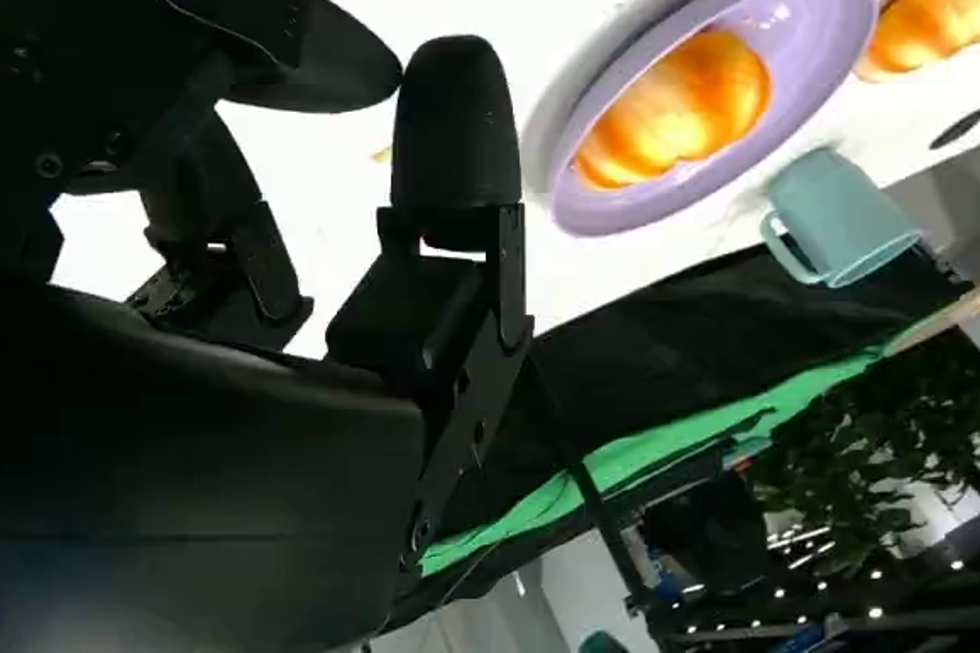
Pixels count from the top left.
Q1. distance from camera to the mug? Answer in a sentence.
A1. The depth of the mug is 50.8 centimetres.

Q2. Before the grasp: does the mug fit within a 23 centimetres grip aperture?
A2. Yes

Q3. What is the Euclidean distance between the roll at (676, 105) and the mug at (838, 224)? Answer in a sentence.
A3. Measured point to point, the roll and the mug are 28.7 centimetres apart.

